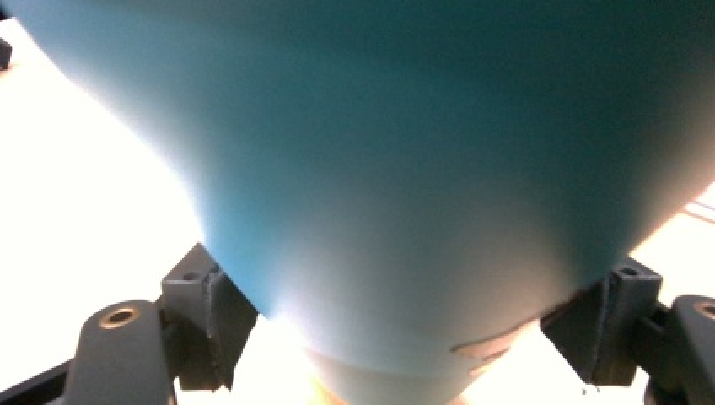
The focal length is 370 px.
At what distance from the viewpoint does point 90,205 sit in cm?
20.0

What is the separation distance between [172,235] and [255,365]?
0.274 feet

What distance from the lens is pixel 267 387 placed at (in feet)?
0.433

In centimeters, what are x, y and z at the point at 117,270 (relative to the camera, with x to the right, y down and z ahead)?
(-11.3, 3.2, 17.2)

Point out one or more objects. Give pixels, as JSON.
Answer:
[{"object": "teal cup", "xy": [405, 184]}]

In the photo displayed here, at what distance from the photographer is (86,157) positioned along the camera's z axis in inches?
8.94

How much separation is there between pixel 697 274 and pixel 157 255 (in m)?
0.239

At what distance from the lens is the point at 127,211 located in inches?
7.69

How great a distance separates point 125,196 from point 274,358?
13.2cm

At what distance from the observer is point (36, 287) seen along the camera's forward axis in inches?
6.57

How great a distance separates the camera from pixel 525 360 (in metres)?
0.133

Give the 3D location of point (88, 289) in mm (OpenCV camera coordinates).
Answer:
(-122, 40, 166)

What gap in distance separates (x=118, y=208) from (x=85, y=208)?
0.064 ft

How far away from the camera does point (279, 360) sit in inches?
5.44

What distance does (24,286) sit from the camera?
0.168 m
